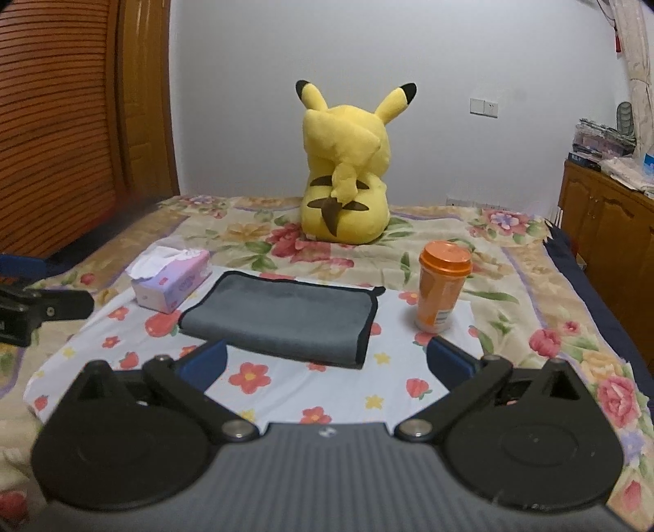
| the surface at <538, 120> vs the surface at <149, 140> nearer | the surface at <538, 120> |
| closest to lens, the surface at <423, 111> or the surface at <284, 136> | the surface at <423, 111> |
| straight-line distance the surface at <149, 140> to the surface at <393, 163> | 151 cm |
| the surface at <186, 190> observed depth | 196 cm |
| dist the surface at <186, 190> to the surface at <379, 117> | 169 cm |
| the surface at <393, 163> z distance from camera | 162 cm |
